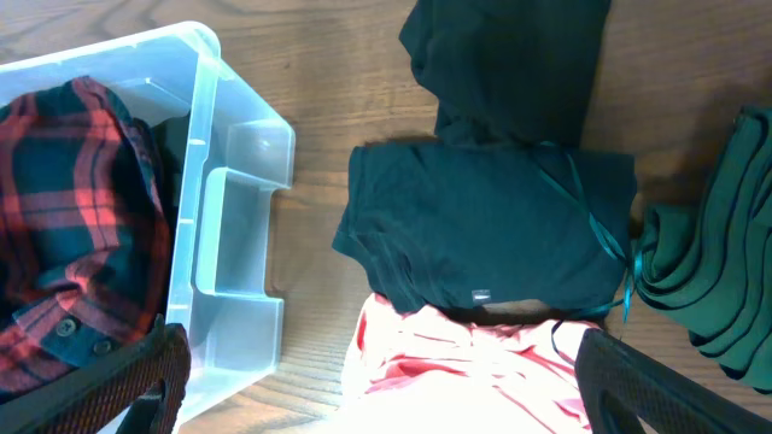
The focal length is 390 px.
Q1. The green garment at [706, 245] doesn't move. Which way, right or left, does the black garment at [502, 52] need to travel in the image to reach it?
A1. right

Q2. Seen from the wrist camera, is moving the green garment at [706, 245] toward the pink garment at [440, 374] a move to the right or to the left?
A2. left

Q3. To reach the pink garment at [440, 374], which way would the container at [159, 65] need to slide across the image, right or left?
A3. right

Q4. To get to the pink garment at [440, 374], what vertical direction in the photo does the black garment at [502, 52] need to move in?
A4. down

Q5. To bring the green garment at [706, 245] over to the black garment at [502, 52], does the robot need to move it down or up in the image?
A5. up

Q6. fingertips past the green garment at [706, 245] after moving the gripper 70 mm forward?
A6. no

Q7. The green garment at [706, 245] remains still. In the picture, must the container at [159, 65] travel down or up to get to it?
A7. down

